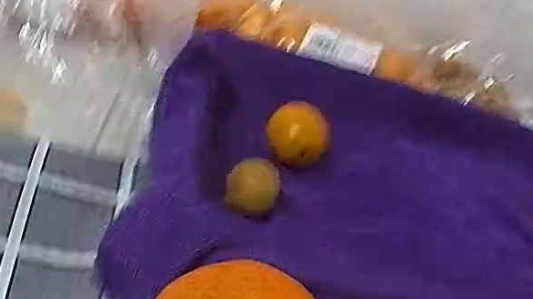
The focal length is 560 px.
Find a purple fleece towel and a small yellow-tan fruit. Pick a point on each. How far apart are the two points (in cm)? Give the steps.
Purple fleece towel: pixel (416, 231), depth ≈ 28.9 cm
Small yellow-tan fruit: pixel (254, 186), depth ≈ 25.5 cm
Offset across the image ≈ 9.1 cm
Depth offset = 28.9 − 25.5 = 3.4 cm
Total distance = √(offset across the image² + depth offset²) = √(9.1² + 3.4²) = 9.7 cm
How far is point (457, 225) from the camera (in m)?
0.31
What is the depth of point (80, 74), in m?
0.31
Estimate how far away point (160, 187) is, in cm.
19.0
